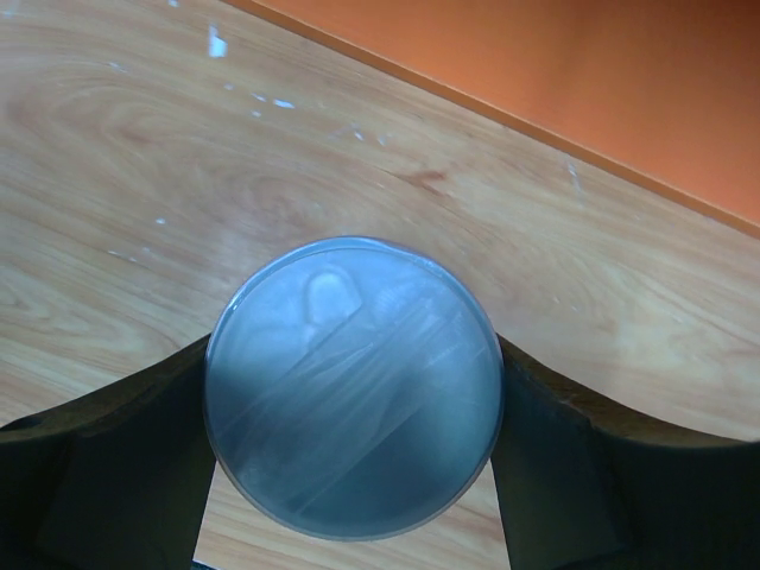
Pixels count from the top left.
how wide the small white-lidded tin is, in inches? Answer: 2.7 inches
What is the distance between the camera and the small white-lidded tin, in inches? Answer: 4.1 inches
